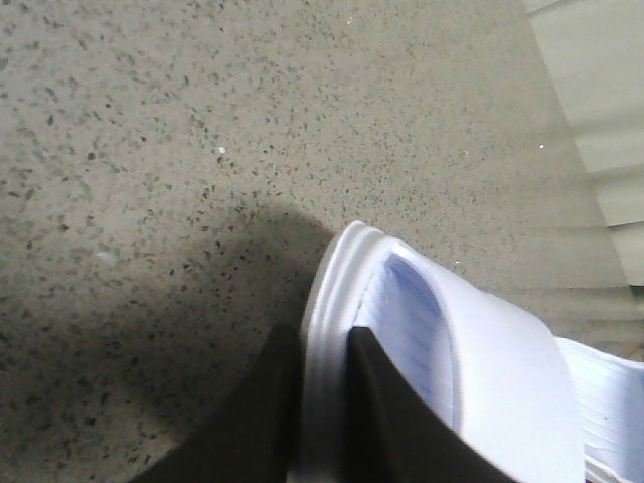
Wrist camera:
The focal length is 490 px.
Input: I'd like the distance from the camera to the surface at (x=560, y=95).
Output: Looks like 580 mm.
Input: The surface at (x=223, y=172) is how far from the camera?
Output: Looks like 178 mm.
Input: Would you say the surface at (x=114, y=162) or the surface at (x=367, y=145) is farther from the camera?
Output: Farther: the surface at (x=367, y=145)
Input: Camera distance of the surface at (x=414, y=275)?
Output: About 155 mm.
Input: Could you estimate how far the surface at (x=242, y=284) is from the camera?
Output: The depth is 179 mm.
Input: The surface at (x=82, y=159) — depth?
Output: I'd estimate 139 mm.
